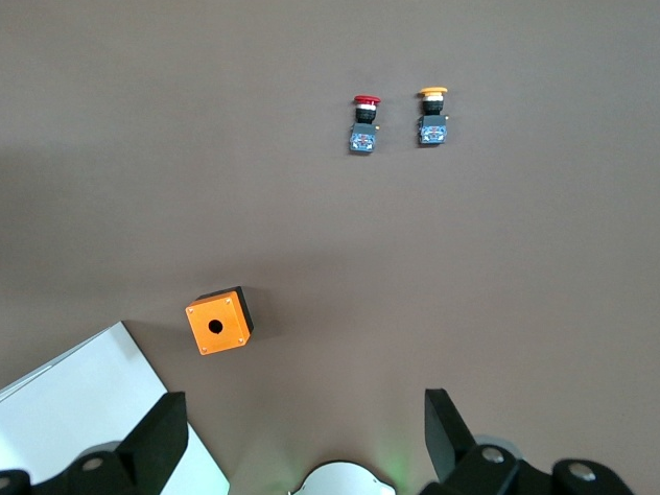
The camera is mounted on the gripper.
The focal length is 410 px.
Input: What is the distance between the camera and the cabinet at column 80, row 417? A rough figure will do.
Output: 49 cm
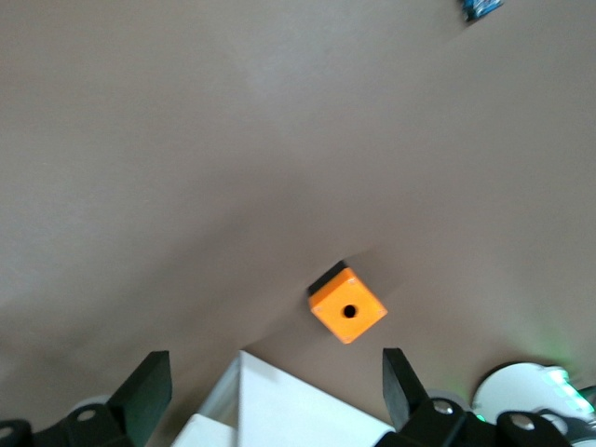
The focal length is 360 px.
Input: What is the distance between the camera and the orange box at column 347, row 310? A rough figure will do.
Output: 50 cm
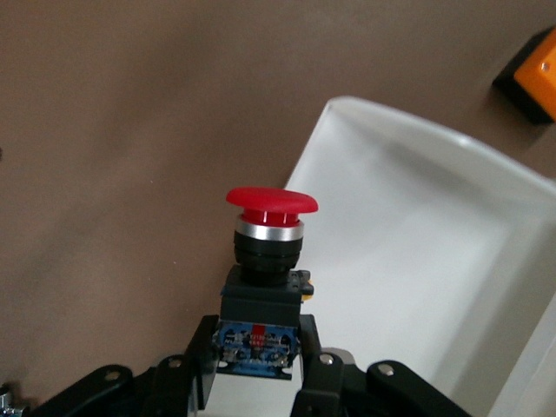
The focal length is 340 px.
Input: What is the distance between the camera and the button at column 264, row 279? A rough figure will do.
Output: 14 cm
